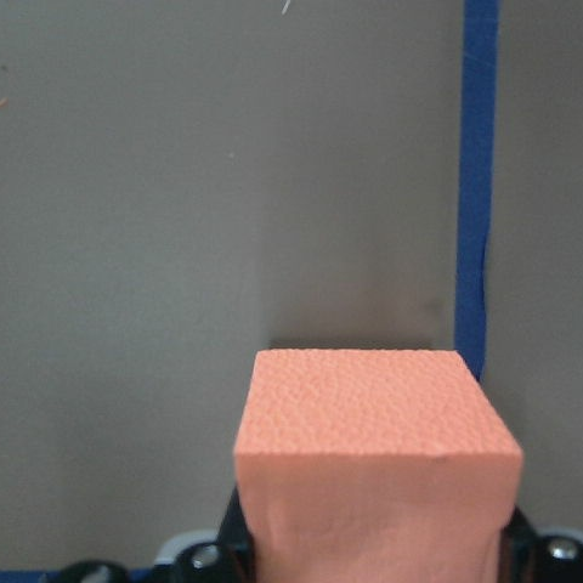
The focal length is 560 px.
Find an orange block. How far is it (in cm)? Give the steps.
Position in the image: (380, 462)
Edges: (236, 466), (520, 466)
Size in pixels = 520 - 236 = 284 px
True size ~ 5.9 cm
Distance from the camera = focal length * true size / size in pixels = 560 * 5.9 / 284 = 11.6 cm
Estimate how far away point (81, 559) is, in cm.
18.6
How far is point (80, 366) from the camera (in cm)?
17.6
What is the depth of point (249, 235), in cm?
17.0
